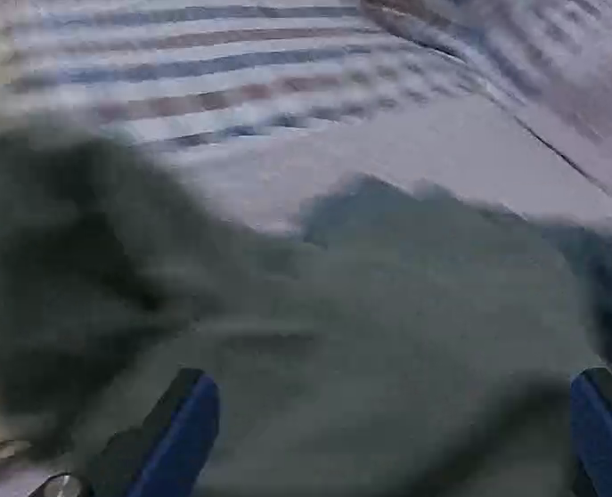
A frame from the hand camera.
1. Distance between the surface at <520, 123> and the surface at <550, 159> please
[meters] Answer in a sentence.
distance from the surface at <520, 123> to the surface at <550, 159> is roughly 0.07m
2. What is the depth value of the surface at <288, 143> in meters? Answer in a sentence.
In camera coordinates, the surface at <288, 143> has a depth of 0.44m.
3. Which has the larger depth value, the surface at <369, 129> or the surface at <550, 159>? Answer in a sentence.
Comparing how far the surface at <369, 129> and the surface at <550, 159> are from the camera, the farther is the surface at <550, 159>.
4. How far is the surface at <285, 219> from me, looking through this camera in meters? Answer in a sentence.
The distance between the lens and the surface at <285, 219> is 0.37m.
